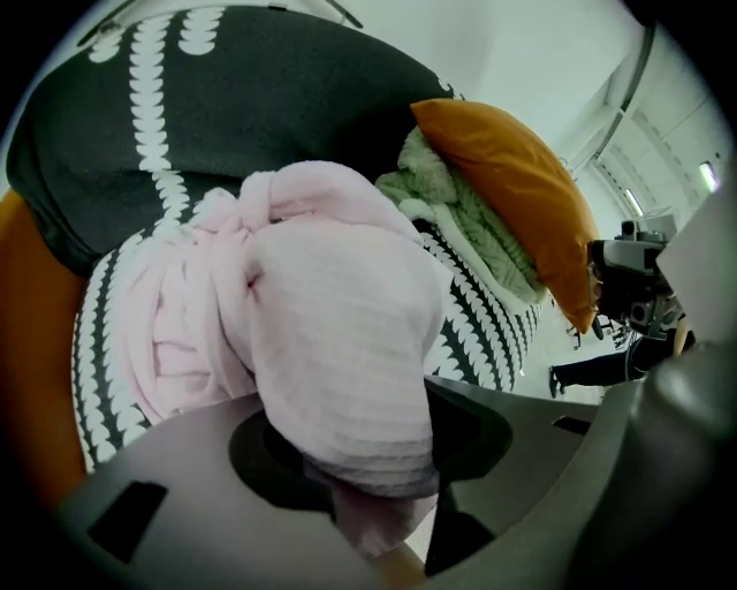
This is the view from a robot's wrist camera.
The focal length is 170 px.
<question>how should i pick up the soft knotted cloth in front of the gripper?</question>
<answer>pinch a thick fold firmly and lift slowly so it doesn't snag or drag other things along.</answer>
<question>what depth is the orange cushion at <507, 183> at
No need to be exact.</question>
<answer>0.21 meters</answer>
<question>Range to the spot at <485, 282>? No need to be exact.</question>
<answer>0.32 meters</answer>
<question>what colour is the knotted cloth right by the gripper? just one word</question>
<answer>pink</answer>
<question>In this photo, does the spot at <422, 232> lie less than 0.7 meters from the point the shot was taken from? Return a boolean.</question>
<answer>true</answer>
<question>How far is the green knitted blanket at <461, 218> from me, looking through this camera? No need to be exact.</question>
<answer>0.32 meters</answer>
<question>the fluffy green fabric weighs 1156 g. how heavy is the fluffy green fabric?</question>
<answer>1156 g</answer>
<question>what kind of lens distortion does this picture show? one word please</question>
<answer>fisheye</answer>
